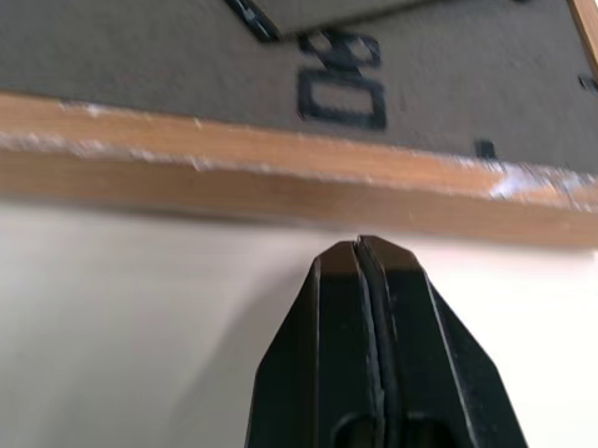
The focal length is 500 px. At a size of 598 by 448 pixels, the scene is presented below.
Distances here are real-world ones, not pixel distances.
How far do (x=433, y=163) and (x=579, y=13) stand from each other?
0.08 metres

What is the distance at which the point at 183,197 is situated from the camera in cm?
9.9

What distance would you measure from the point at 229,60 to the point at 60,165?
41mm

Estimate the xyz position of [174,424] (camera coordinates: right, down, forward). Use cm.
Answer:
(-2.4, 3.8, 9.6)

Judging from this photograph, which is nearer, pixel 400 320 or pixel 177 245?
pixel 400 320

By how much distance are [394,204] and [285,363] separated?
49mm

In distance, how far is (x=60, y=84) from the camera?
9.5cm

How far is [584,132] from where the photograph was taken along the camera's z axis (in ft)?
0.41

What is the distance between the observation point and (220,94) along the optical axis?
0.339ft

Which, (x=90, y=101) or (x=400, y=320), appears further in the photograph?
(x=90, y=101)

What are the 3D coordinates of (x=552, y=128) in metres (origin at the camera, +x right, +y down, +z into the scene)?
(0.066, -0.025, 0.124)

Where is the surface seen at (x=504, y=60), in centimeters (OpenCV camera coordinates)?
(5.7, -4.5, 13.2)

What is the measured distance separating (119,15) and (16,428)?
0.08 meters

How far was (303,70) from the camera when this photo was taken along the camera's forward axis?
0.365ft

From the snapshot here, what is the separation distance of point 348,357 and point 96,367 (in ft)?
0.19

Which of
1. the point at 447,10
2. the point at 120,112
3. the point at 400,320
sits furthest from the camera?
the point at 447,10

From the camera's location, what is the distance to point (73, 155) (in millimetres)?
88

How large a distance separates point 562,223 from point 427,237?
0.102 ft

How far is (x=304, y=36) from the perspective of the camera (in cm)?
11.5

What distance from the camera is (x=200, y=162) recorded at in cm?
9.1

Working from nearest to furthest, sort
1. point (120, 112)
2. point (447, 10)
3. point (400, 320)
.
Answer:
point (400, 320)
point (120, 112)
point (447, 10)

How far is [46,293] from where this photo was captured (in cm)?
10.1
